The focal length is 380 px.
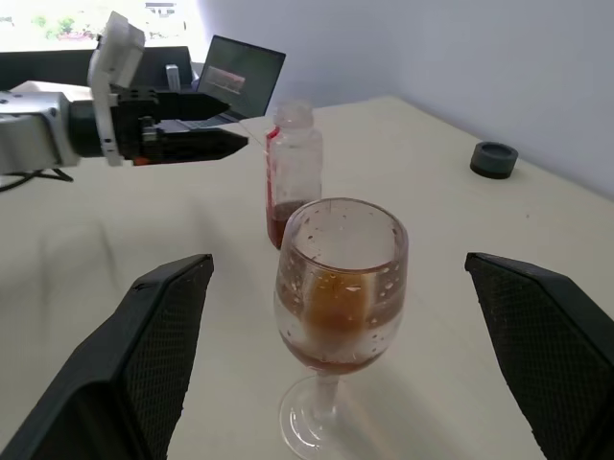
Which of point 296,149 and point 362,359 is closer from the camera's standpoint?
point 362,359

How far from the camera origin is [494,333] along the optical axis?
0.09 metres

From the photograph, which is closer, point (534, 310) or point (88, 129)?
point (534, 310)

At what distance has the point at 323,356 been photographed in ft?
0.62

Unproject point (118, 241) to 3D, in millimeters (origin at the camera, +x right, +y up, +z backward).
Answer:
(-218, -12, -452)

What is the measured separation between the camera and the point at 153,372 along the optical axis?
6.6cm

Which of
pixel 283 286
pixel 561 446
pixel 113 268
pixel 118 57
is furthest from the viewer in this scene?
pixel 113 268

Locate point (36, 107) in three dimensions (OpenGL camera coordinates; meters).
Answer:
(-0.207, 0.097, -0.295)

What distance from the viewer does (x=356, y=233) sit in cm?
20.6

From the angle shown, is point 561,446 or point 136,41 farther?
point 136,41

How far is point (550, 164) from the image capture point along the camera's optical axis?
2.064 ft

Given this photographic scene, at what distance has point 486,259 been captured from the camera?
0.10 m

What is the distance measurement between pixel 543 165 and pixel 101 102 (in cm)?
66.5

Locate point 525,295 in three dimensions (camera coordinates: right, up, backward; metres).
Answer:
(0.046, -0.013, -0.078)

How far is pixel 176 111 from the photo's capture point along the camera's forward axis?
0.36m

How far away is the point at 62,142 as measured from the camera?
1.012ft

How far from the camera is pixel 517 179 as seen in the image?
62.4cm

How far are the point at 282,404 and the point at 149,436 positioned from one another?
254mm

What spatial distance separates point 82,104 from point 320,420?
0.32m

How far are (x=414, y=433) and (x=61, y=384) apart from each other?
0.29 m

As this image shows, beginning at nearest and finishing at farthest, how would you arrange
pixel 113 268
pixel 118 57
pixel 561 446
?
pixel 561 446 < pixel 118 57 < pixel 113 268

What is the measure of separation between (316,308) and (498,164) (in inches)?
20.94

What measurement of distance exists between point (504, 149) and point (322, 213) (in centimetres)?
54.1
